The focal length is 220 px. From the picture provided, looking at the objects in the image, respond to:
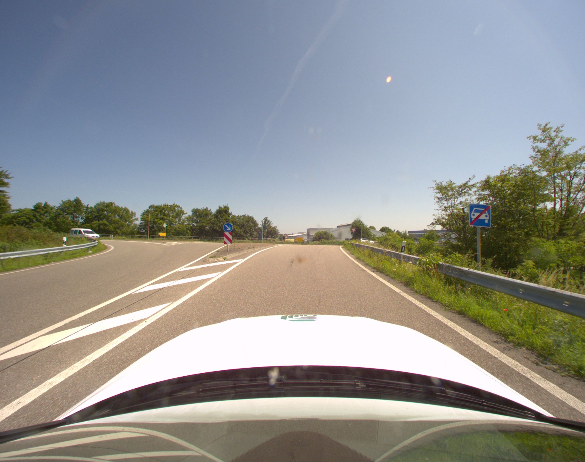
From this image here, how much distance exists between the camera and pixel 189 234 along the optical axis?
52.1 metres

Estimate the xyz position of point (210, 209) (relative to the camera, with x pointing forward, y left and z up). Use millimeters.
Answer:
(56622, 20898, 5380)

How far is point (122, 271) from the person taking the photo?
8.68 meters

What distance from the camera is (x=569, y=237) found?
7.96 meters

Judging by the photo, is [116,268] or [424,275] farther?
[116,268]

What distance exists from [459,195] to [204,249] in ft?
60.2

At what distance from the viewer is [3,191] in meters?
28.5

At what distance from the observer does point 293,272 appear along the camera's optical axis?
27.5 ft

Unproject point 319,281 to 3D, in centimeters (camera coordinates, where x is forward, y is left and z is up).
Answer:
(678, -82, -153)

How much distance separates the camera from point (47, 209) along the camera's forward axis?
52.4 meters

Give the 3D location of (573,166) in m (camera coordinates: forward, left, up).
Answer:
(8.58, -11.08, 2.49)

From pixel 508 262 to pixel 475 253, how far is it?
1.53m

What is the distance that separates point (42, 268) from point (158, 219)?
4727 cm

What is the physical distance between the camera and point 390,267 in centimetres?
807

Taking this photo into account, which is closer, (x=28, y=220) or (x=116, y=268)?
(x=116, y=268)

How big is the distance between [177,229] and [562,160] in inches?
2233

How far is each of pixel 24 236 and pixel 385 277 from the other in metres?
30.3

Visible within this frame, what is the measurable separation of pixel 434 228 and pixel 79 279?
18.0 meters

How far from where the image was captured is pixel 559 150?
829 centimetres

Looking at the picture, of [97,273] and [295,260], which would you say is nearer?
[97,273]

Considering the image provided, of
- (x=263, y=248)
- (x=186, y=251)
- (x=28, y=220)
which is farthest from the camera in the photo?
(x=28, y=220)

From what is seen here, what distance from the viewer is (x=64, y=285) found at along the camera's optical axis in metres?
6.54

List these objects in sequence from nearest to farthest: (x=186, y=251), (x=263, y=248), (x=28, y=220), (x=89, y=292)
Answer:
(x=89, y=292) < (x=186, y=251) < (x=263, y=248) < (x=28, y=220)
